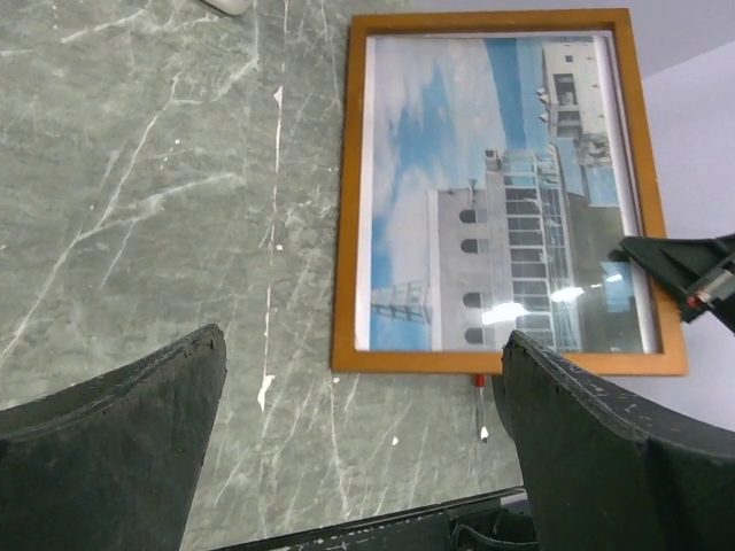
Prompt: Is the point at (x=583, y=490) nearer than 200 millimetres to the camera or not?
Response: Yep.

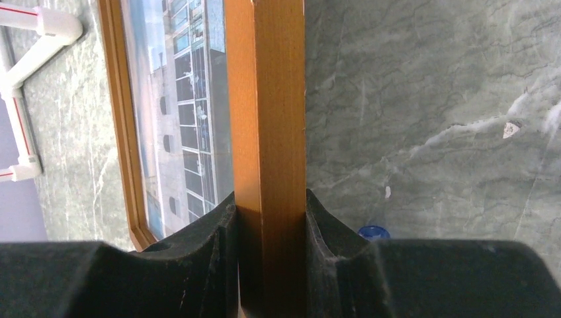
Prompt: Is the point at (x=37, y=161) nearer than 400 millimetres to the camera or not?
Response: Nope.

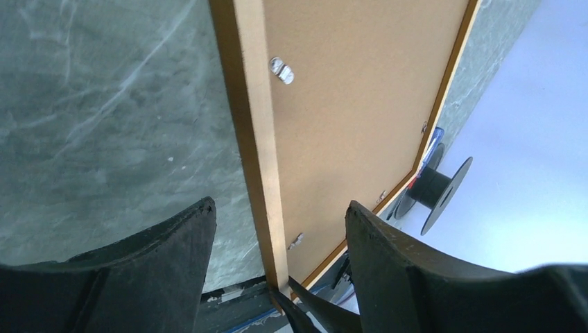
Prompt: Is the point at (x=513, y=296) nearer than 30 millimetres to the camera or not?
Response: Nope.

